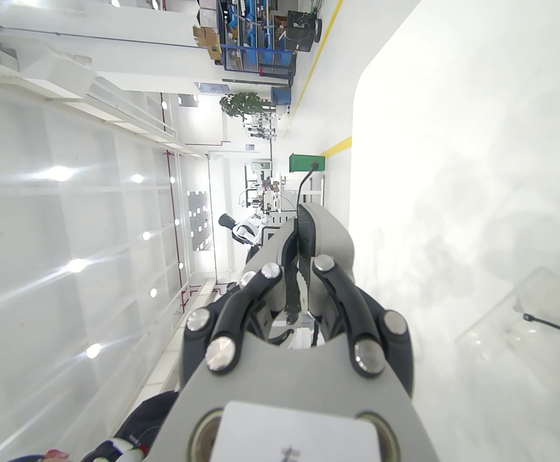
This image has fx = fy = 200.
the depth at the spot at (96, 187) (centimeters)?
The depth is 377.6 centimeters.
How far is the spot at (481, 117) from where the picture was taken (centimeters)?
Estimated at 17.2 centimeters.
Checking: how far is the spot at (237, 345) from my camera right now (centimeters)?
The depth is 6.0 centimeters.
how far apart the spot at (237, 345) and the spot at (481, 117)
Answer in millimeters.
Best guess: 248 millimeters.
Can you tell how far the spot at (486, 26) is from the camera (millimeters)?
About 166 millimeters.
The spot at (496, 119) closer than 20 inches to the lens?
yep
